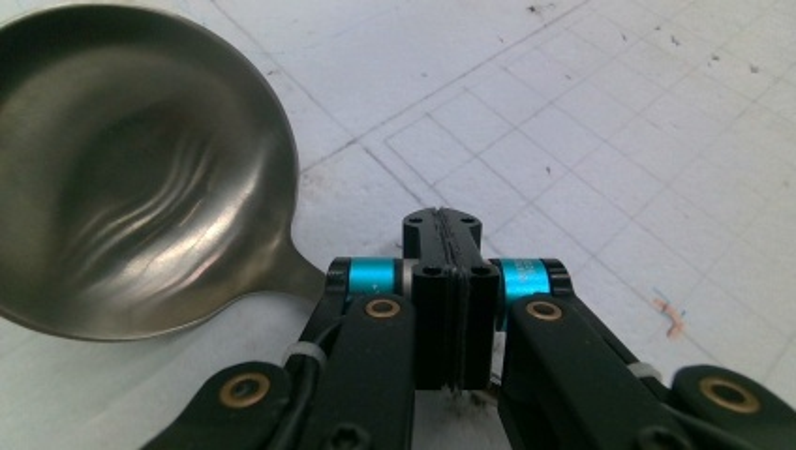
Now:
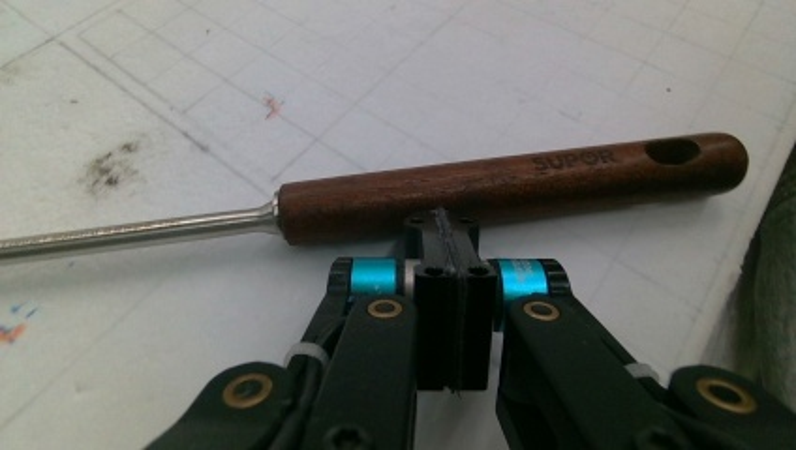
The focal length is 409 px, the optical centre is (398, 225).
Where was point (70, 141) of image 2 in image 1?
hidden
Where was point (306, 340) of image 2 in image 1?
on the gripper
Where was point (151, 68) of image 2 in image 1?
[487, 212]
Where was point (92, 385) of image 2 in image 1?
out of view
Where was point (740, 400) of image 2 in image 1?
on the gripper
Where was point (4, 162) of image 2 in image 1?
hidden
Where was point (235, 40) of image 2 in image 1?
[586, 191]
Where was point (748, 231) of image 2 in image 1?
out of view
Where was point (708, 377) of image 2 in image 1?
on the gripper
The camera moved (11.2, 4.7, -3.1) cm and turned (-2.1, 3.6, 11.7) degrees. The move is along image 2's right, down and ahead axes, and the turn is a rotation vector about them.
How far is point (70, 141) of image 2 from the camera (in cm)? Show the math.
Same point in image 1: hidden, so can't triangulate
Estimated depth ≈ 13.9 cm
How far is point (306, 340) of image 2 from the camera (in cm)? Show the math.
Same point in image 1: it moves with the camera, so can't triangulate
Estimated depth ≈ 7.1 cm
